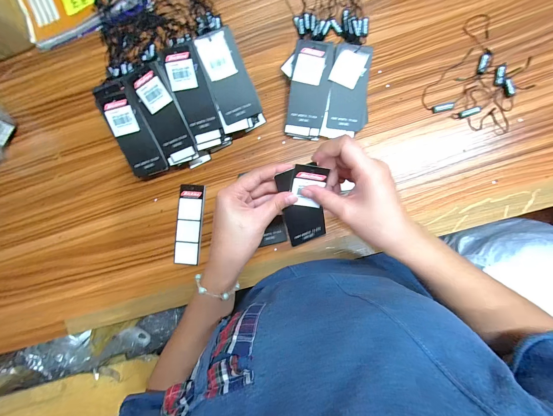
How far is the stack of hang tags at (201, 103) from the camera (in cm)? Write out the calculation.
Edge pixels: (174, 46), (216, 150)
Real size ~ 15.5 cm
Size in pixels = sqrt((216 - 174)**2 + (150 - 46)**2) = 112 px
Focal length ~ 240 px
Depth = focal length * real size / size in pixels = 240 * 15.5 / 112 = 33.2 cm
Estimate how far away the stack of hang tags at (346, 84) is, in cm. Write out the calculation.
Edge pixels: (350, 43), (335, 137)
Real size ~ 13.3 cm
Size in pixels = sqrt((350 - 335)**2 + (137 - 43)**2) = 95 px
Depth = focal length * real size / size in pixels = 240 * 13.3 / 95 = 33.6 cm
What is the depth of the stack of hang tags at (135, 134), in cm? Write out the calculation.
Edge pixels: (104, 83), (155, 175)
Real size ~ 14.7 cm
Size in pixels = sqrt((155 - 104)**2 + (175 - 83)**2) = 105 px
Depth = focal length * real size / size in pixels = 240 * 14.7 / 105 = 33.6 cm
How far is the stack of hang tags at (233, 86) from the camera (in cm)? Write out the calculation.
Edge pixels: (212, 32), (247, 131)
Real size ~ 14.4 cm
Size in pixels = sqrt((247 - 212)**2 + (131 - 32)**2) = 105 px
Depth = focal length * real size / size in pixels = 240 * 14.4 / 105 = 32.9 cm
